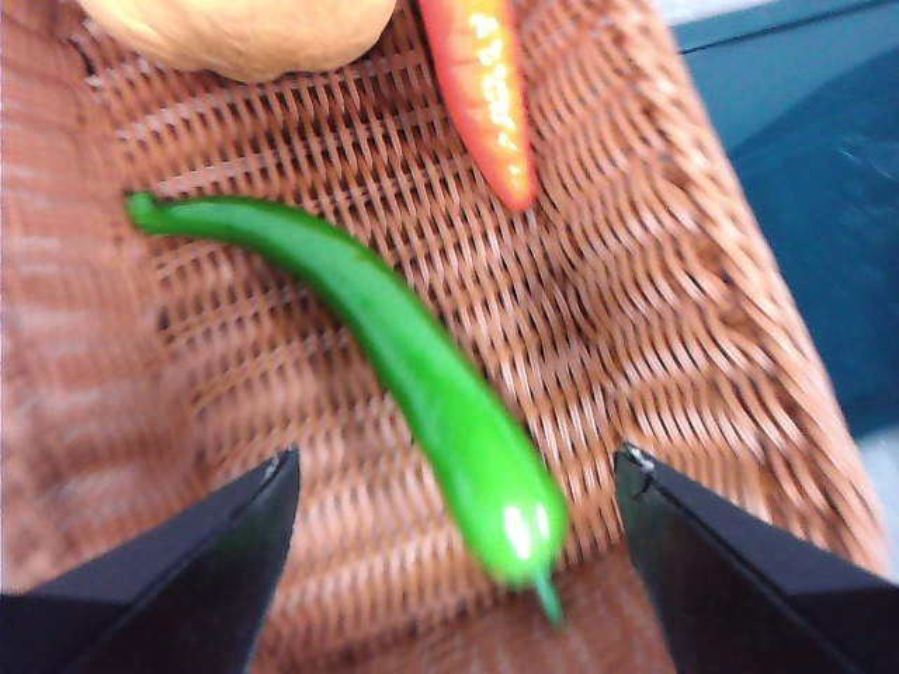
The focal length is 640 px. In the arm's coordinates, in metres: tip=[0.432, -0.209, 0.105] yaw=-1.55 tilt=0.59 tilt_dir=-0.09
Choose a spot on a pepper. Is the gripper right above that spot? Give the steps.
Pepper: pixel (374, 322)
Spot straight below the gripper: (448, 471)
Gap right in the picture ≈ -0.021 m
Gap up in the picture ≈ 0.043 m
Picture right, in the arm's axes = (cos(yaw), sin(yaw)) = (cos(-1.55), sin(-1.55)) = (0.021, -1.000)
Picture up, in the arm's axes = (-sin(yaw), cos(yaw)) = (1.000, 0.021)
Move = gap right × picture right + gap up × picture up = -0.021 × (0.021, -1.000) + 0.043 × (1.000, 0.021) = (0.043, 0.022) m
New position = tip + move = (0.432, -0.209) + (0.043, 0.022) = (0.475, -0.187) m
Distance to move = √(0.043² + 0.022²) = 0.048 m
Lined up (within 0.02 m)? 0.048 ≥ 0.02, so no
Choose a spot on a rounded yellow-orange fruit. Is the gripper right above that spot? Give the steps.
Rounded yellow-orange fruit: pixel (247, 31)
Spot straight below the gripper: (448, 471)
Gap right in the picture ≈ -0.057 m
Gap up in the picture ≈ 0.123 m
Picture right, in the arm's axes = (cos(yaw), sin(yaw)) = (cos(-1.55), sin(-1.55)) = (0.021, -1.000)
Picture up, in the arm's axes = (-sin(yaw), cos(yaw)) = (1.000, 0.021)
Move = gap right × picture right + gap up × picture up = -0.057 × (0.021, -1.000) + 0.123 × (1.000, 0.021) = (0.122, 0.060) m
New position = tip + move = (0.432, -0.209) + (0.122, 0.060) = (0.554, -0.149) m
Distance to move = √(0.122² + 0.060²) = 0.136 m
Lined up (within 0.02 m)? 0.136 ≥ 0.02, so no
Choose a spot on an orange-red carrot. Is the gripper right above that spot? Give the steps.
Orange-red carrot: pixel (485, 87)
Spot straight below the gripper: (448, 471)
Gap right in the picture ≈ 0.011 m
Gap up in the picture ≈ 0.116 m
Picture right, in the arm's axes = (cos(yaw), sin(yaw)) = (cos(-1.55), sin(-1.55)) = (0.021, -1.000)
Picture up, in the arm's axes = (-sin(yaw), cos(yaw)) = (1.000, 0.021)
Move = gap right × picture right + gap up × picture up = 0.011 × (0.021, -1.000) + 0.116 × (1.000, 0.021) = (0.116, -0.009) m
New position = tip + move = (0.432, -0.209) + (0.116, -0.009) = (0.548, -0.218) m
Distance to move = √(0.116² + (-0.009)²) = 0.116 m
Lined up (within 0.02 m)? 0.116 ≥ 0.02, so no
